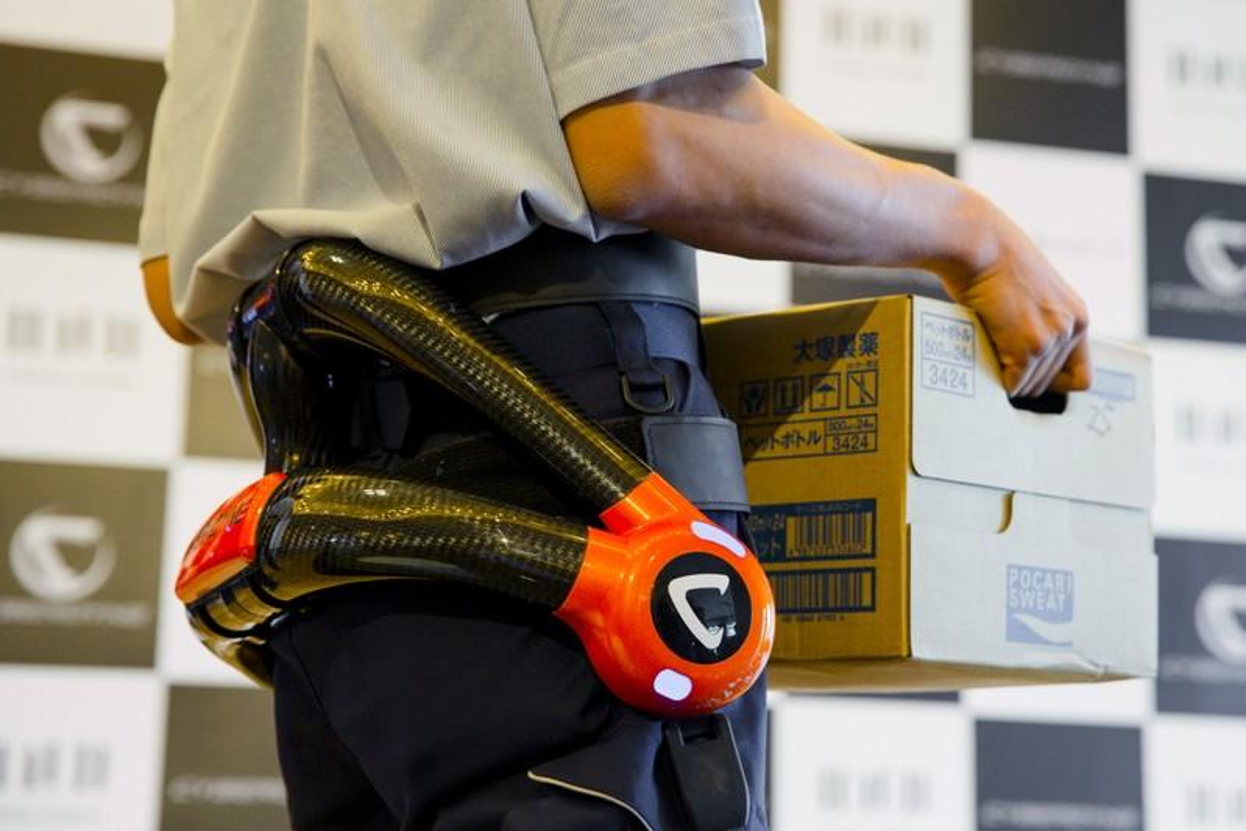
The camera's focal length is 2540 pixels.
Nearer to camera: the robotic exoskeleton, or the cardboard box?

The robotic exoskeleton is closer to the camera.

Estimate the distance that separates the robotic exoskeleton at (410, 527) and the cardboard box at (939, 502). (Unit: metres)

approx 0.50 meters

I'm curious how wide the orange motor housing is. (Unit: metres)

About 0.13 meters, judging by the image.

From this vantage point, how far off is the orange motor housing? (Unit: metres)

It's about 1.71 meters away.

